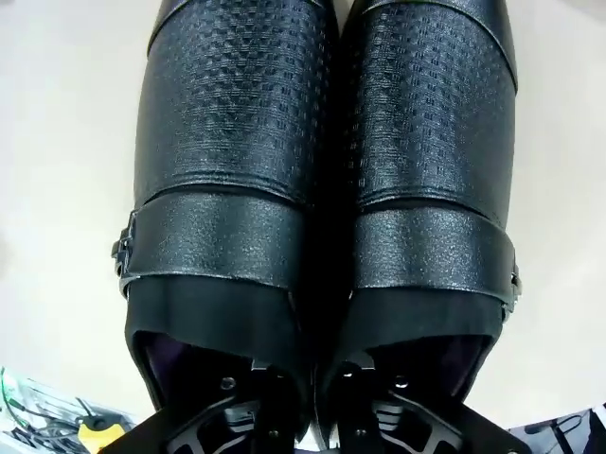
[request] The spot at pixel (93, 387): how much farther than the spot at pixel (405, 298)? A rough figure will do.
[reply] 0.14 metres
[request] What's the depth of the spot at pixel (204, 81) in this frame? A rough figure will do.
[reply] 0.09 metres
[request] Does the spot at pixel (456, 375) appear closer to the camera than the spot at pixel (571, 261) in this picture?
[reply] Yes
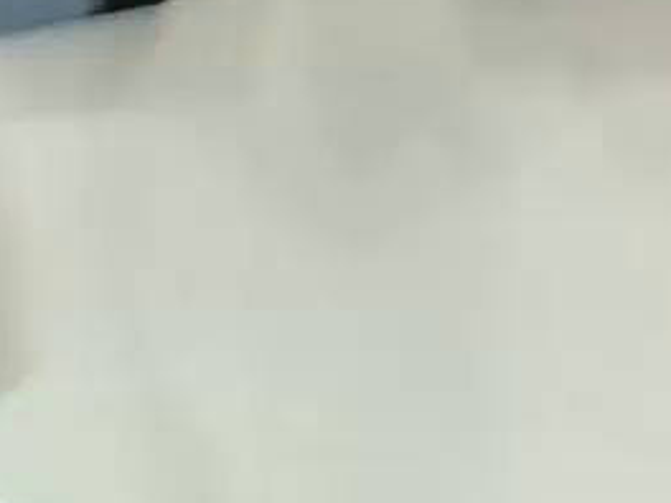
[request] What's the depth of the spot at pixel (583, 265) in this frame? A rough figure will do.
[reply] 0.43 metres
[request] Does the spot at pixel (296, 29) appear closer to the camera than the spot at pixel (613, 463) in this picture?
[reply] No
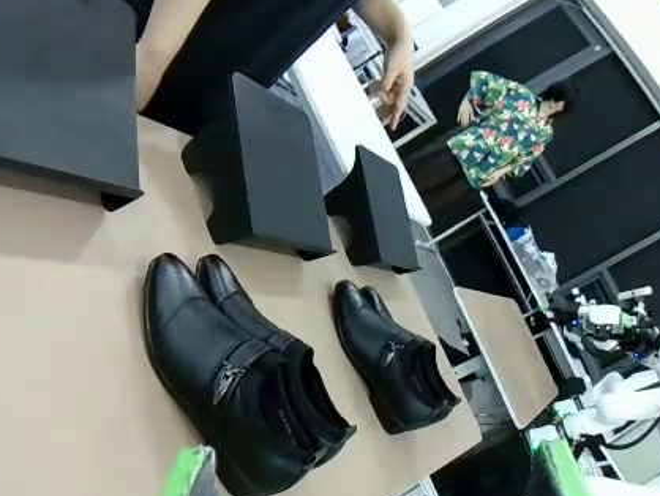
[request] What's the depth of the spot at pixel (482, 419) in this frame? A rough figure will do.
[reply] 2.13 metres
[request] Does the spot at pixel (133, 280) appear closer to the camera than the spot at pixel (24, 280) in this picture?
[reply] No
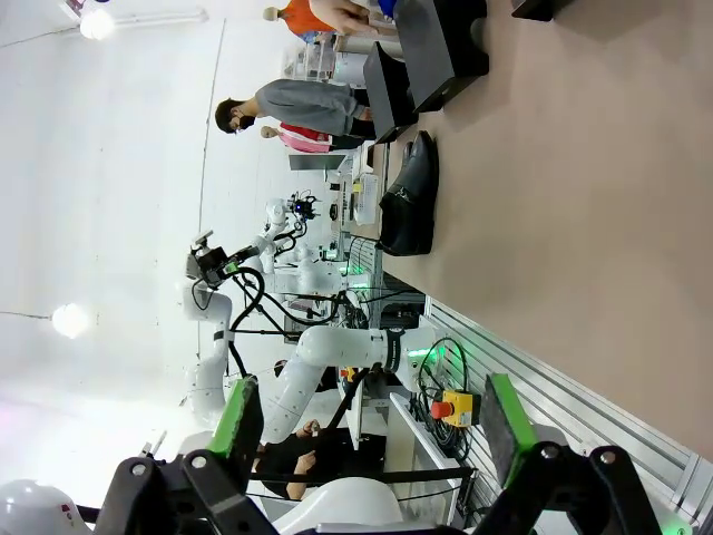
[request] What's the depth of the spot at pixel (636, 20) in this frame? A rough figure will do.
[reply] 0.25 metres
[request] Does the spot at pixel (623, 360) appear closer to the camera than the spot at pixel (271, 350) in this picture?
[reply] Yes
